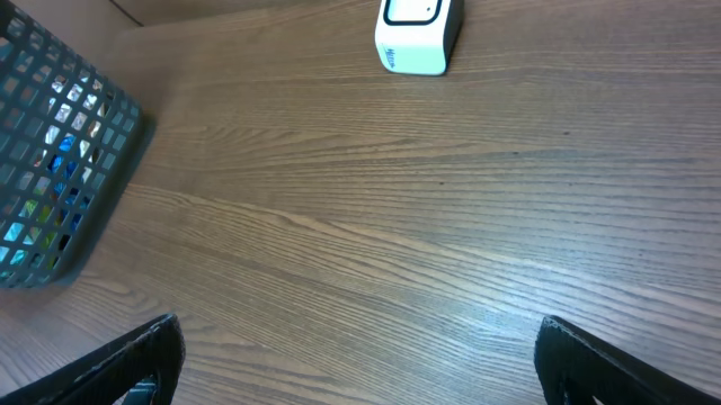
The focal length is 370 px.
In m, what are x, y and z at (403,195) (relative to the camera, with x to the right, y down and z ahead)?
(0.054, -0.007, 0.425)

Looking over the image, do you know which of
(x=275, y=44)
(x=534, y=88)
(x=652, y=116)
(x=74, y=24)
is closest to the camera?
(x=652, y=116)

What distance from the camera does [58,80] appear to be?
0.522 meters

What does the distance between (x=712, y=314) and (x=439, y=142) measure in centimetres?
28.1

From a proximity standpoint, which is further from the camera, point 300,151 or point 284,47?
point 284,47

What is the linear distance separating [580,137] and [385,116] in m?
0.223

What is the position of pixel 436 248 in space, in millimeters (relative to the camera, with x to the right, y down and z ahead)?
(84, 50, 387)

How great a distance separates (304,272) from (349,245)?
6.5 cm

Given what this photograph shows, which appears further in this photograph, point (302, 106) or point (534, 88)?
point (302, 106)

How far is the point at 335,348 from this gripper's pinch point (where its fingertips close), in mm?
323

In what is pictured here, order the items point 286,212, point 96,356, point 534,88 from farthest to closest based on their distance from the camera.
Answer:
point 286,212 → point 534,88 → point 96,356

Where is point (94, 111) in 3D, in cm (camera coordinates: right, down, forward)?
(-41.5, -14.0, 57.0)

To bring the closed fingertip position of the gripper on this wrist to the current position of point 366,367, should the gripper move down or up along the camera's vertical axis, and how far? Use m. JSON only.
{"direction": "down", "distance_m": 0.135}

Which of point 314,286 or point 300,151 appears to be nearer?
point 314,286

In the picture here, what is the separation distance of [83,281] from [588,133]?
2.496 ft

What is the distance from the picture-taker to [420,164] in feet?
1.413

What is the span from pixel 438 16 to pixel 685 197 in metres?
0.300

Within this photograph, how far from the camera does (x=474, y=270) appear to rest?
363 mm

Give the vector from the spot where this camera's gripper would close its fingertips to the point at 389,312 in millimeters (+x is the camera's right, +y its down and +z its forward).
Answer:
(34, 82, 288)

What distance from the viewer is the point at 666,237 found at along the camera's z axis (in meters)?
0.309

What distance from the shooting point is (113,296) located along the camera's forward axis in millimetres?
564

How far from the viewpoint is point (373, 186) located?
17.57 inches

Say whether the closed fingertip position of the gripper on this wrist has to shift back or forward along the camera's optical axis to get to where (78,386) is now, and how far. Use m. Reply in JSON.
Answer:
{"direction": "back", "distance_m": 0.034}

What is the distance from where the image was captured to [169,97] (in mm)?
705

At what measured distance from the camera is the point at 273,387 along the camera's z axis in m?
0.404

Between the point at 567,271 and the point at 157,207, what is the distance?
23.11 inches

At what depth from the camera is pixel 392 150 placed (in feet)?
1.487
